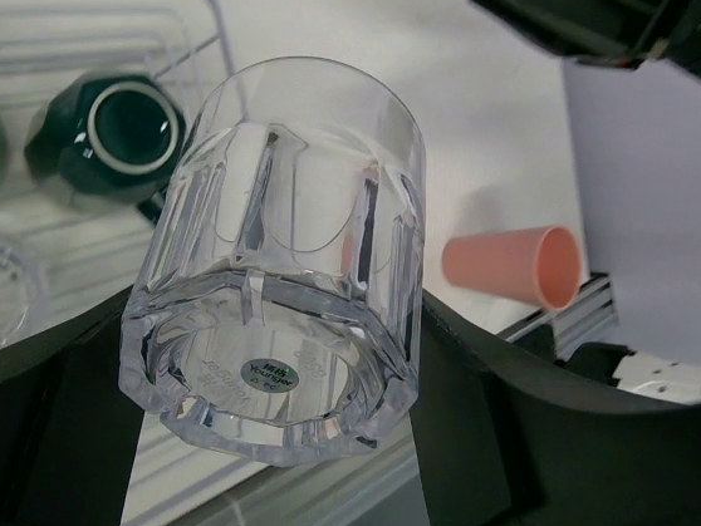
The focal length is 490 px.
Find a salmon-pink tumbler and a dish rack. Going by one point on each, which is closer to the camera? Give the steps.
Salmon-pink tumbler: at (529, 265), depth: about 47.5 cm
Dish rack: at (34, 33), depth: about 35.1 cm
Compare the depths: 35.1 < 47.5
Answer: dish rack
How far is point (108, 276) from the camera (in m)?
0.379
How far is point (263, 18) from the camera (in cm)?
45.4
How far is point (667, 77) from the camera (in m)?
0.664
